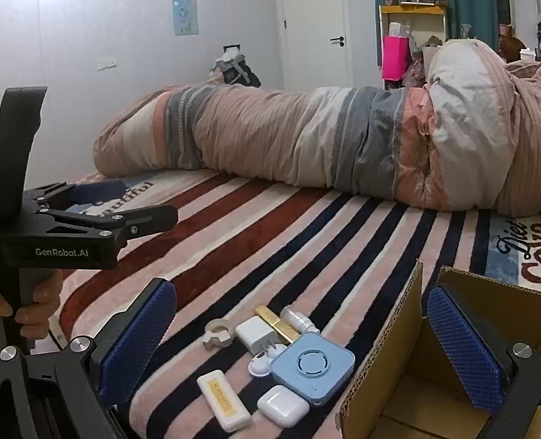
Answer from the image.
### depth of the spot at pixel <83, 142>
Answer in cm. A rough figure will do. Tell me briefly.
Maybe 198 centimetres.

### Where in the image do you see a pale blue square speaker, and how far from the camera (in cm)?
<312, 366>, 32 centimetres

### Between the open cardboard box near <402, 400> and the spot at pixel <359, 14>, what's closest to the camera? Tell me briefly.
The open cardboard box near <402, 400> is nearer.

### which is deeper the spot at pixel <64, 279> or the spot at pixel <441, 404>
Tell me briefly.
The spot at pixel <64, 279> sits farther back.

